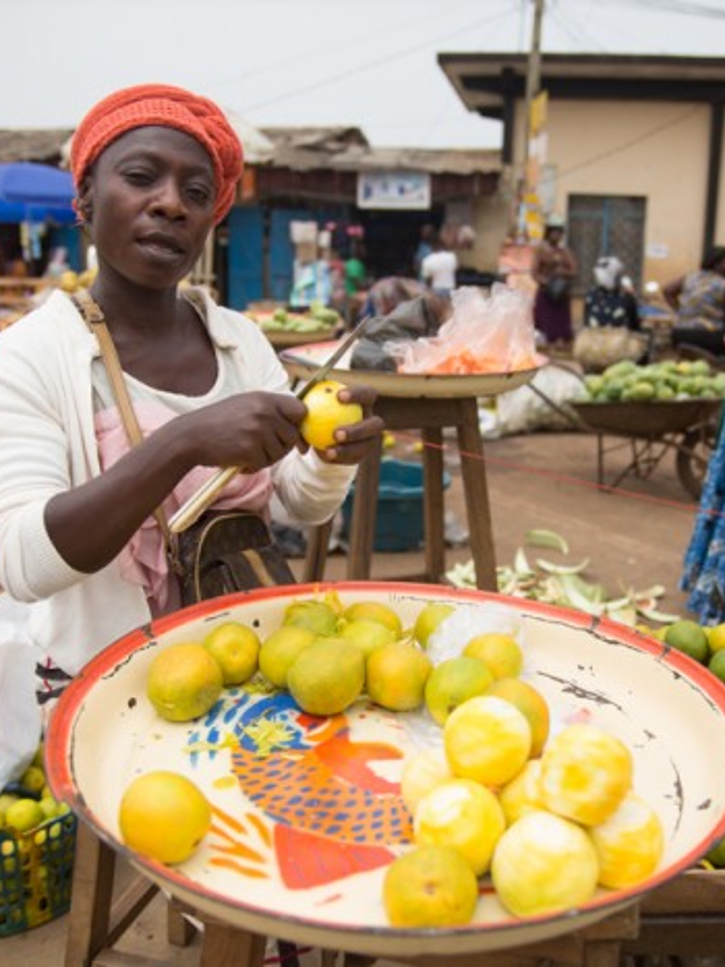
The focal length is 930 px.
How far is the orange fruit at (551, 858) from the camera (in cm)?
104.2
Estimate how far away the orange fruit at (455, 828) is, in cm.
110.8
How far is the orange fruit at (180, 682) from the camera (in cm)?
137.8
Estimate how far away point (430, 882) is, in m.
0.99
